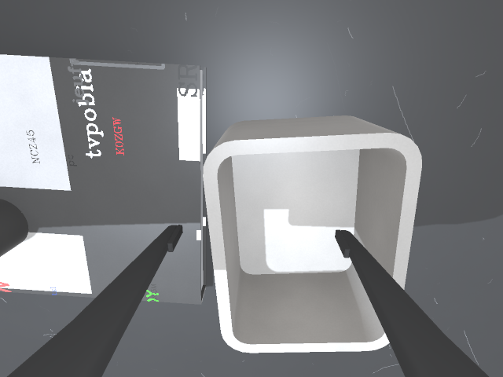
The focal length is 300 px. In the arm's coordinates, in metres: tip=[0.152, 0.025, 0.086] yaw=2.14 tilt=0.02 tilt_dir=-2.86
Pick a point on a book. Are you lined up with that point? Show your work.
Book: at (103, 173)
Spot straight below the gripper: (258, 201)
Offset right in the picture ≈ -0.085 m
Offset up in the picture ≈ 0.021 m
Picture right, in the arm's axes = (cos(yaw), sin(yaw)) = (cos(2.14), sin(2.14)) = (-0.539, 0.842)
Picture up, in the arm's axes = (-sin(yaw), cos(yaw)) = (-0.842, -0.539)
Move = offset right × picture right + offset up × picture up = -0.085 × (-0.539, 0.842) + 0.021 × (-0.842, -0.539) = (0.028, -0.083) m
Target = tip + move = (0.152, 0.025) + (0.028, -0.083) = (0.180, -0.058) m
Distance to move = √(0.028² + (-0.083)²) = 0.088 m
Lined up (within 0.02 m)? 0.088 ≥ 0.02, so no
